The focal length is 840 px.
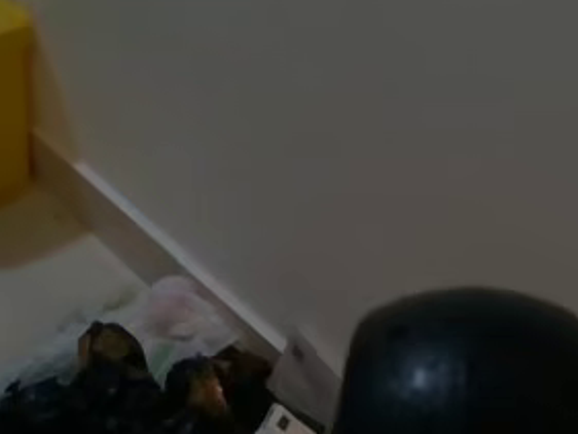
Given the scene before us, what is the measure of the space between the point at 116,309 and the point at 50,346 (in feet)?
0.26

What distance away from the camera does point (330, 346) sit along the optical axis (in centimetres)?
76.1

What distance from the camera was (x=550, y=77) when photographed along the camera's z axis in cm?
48.3

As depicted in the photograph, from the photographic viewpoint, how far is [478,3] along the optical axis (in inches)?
19.94

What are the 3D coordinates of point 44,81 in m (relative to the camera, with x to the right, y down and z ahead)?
(-0.278, -0.155, 1.000)

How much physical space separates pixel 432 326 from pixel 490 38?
0.47 m

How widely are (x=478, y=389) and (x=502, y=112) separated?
18.79 inches

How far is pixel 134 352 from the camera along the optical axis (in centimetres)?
75.6

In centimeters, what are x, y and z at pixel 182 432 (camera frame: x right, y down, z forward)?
(-8.3, 17.1, 66.6)

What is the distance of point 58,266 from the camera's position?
0.97m

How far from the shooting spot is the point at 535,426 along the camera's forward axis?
6.2cm

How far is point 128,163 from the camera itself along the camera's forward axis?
925 millimetres

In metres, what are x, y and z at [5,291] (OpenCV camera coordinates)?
(-0.304, 0.081, 0.938)

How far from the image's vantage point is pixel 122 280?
37.96 inches

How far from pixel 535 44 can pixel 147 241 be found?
21.89 inches

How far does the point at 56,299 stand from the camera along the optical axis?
3.062 feet
